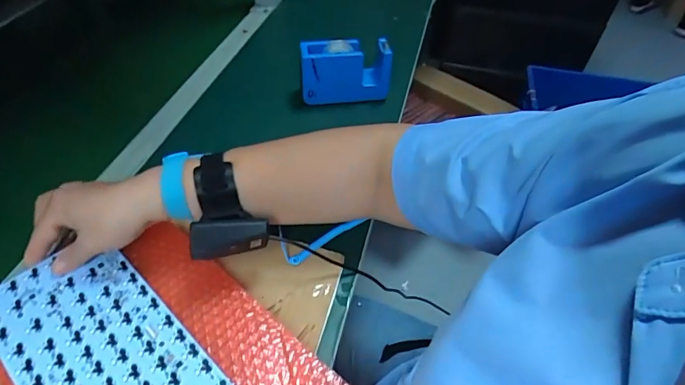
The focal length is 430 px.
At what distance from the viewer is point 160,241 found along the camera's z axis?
440mm

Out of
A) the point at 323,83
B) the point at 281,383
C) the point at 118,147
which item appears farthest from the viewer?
the point at 118,147

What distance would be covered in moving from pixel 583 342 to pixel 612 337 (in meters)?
0.014

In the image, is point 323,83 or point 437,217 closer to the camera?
point 437,217

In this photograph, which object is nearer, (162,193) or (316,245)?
(162,193)

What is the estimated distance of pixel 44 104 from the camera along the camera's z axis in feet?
3.284

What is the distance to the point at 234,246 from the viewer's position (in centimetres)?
38.8

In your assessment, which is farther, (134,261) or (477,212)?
(134,261)

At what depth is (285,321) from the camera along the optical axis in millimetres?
409

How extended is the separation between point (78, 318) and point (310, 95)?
400 millimetres

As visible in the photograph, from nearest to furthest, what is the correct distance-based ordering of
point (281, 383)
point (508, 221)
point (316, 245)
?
point (508, 221) → point (281, 383) → point (316, 245)

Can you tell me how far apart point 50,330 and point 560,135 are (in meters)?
0.436

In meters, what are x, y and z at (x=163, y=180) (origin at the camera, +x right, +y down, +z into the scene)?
(-0.167, -0.011, 0.400)

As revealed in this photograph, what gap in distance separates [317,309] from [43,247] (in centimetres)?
26.5

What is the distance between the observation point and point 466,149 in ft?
1.112

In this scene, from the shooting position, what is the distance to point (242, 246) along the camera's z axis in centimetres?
39.3

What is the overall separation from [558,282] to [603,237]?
0.035m

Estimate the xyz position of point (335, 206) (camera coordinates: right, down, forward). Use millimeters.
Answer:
(-7, 14, 427)

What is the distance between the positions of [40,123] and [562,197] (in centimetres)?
115.9

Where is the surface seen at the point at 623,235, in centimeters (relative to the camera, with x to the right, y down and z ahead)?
(15.1, 2.3, 23.2)

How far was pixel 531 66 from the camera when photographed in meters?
1.596

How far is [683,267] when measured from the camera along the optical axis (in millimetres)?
195

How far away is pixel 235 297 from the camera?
405 millimetres
